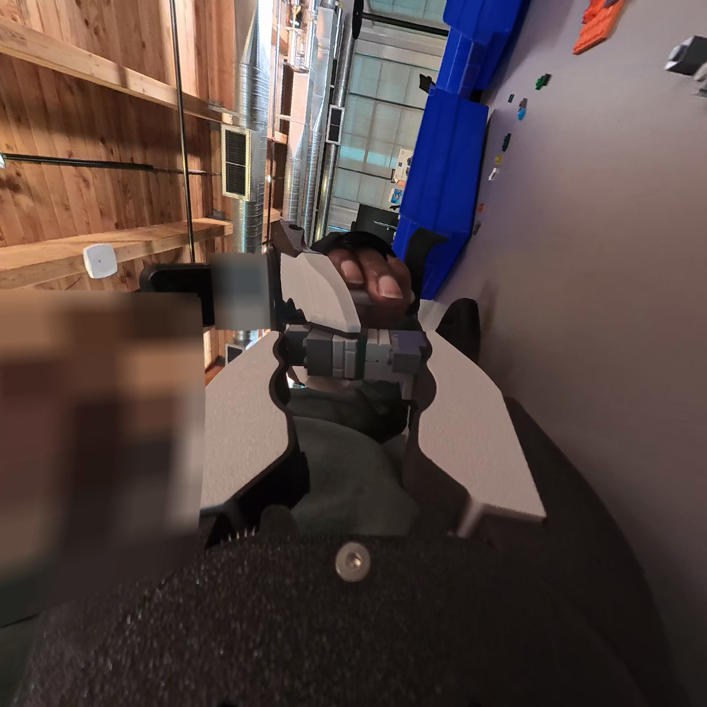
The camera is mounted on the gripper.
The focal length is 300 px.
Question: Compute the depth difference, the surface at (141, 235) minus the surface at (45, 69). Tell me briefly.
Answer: It's 85cm farther away.

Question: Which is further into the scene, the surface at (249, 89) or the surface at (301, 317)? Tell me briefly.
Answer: The surface at (249, 89) sits farther back.

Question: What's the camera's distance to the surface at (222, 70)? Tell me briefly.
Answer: About 354cm.

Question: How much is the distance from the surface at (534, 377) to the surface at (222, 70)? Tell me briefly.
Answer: Close to 505cm.

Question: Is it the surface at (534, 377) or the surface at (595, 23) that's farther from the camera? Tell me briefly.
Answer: The more distant is the surface at (595, 23).

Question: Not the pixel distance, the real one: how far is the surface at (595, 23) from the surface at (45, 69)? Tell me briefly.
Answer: ~343cm

